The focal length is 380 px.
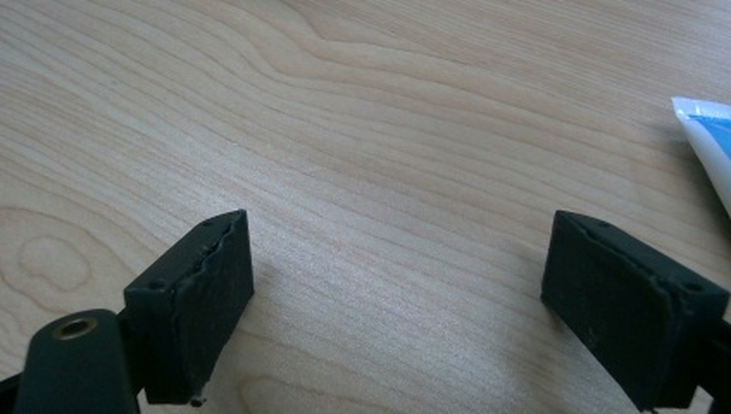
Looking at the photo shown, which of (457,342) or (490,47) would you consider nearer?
(457,342)

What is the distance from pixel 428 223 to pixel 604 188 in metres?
0.06

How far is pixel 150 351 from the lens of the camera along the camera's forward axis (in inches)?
2.37

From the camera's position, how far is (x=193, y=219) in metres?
0.11

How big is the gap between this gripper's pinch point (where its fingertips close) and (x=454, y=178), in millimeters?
26

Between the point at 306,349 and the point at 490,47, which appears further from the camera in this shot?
the point at 490,47

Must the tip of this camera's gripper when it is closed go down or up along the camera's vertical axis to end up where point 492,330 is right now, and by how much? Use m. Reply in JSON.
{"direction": "down", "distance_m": 0.025}

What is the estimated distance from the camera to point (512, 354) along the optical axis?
94mm

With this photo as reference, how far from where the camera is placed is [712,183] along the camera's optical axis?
108 mm

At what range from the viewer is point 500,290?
102mm

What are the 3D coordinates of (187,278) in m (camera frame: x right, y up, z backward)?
(-0.030, -0.012, -0.063)

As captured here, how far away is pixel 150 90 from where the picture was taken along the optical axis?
0.471 feet

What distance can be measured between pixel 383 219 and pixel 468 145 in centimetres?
4.0

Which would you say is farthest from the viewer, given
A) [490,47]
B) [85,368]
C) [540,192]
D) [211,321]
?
[490,47]

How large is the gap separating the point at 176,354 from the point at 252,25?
14.2 centimetres

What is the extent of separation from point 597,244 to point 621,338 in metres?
0.02

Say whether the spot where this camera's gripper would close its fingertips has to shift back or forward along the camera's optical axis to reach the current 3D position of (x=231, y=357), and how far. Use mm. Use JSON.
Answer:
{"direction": "back", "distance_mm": 18}

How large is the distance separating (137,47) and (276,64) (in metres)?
0.06

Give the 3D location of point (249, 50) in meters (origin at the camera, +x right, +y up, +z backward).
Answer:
(-0.047, 0.063, -0.151)

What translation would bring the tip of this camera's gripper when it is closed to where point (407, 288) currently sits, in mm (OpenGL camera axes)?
(3, -16, 10)

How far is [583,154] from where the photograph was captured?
0.406 ft

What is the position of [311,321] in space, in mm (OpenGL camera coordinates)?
(-14, -30, -99)

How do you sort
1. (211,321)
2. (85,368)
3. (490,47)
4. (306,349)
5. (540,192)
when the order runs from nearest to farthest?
(85,368)
(211,321)
(306,349)
(540,192)
(490,47)

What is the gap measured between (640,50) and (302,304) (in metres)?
0.16

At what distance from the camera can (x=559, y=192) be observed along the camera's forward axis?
0.12 m

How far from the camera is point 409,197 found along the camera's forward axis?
4.58 inches

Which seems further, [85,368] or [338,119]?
[338,119]
